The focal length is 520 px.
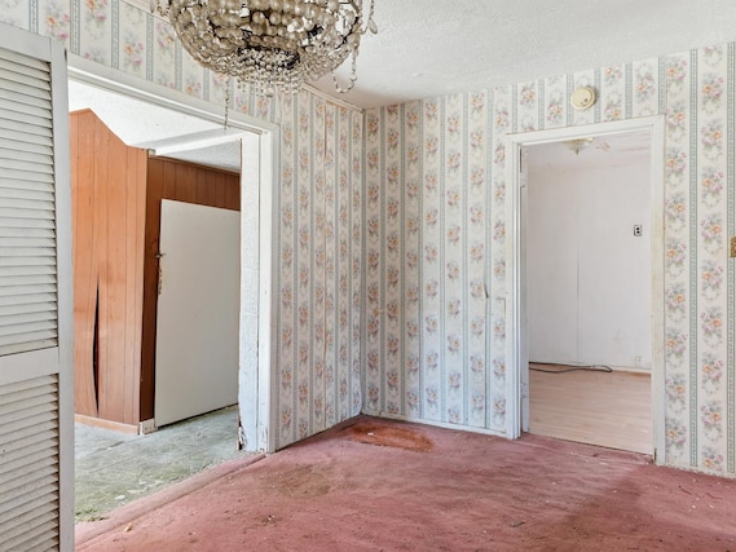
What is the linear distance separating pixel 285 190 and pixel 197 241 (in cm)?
110

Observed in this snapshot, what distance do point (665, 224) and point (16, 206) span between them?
306cm

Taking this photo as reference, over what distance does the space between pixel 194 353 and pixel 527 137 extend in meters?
2.82

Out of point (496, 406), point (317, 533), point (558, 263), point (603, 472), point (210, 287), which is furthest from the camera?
point (558, 263)

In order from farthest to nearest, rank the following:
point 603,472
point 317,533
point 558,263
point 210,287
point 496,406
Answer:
point 558,263, point 210,287, point 496,406, point 603,472, point 317,533

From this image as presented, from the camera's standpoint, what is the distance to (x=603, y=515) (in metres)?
2.31

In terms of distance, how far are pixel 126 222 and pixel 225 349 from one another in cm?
124

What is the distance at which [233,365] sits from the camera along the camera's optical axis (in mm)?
4244

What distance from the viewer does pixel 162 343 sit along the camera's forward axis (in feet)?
12.0

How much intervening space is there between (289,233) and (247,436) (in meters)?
1.27

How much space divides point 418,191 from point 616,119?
133cm

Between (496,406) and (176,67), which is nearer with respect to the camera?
(176,67)

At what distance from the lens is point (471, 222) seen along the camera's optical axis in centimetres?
348

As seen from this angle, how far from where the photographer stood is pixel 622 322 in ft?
18.7

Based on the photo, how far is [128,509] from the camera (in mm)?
2401

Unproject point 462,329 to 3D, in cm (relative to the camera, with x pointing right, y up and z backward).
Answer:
(65, -36, -353)

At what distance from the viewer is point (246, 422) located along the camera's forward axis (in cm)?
316

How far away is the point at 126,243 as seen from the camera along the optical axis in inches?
141

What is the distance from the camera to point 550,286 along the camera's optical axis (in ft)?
20.1

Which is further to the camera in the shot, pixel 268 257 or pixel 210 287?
pixel 210 287

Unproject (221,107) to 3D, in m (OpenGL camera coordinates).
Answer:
(-0.78, 0.90, -2.77)

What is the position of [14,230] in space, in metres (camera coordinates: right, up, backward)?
(-1.18, 0.15, -1.74)
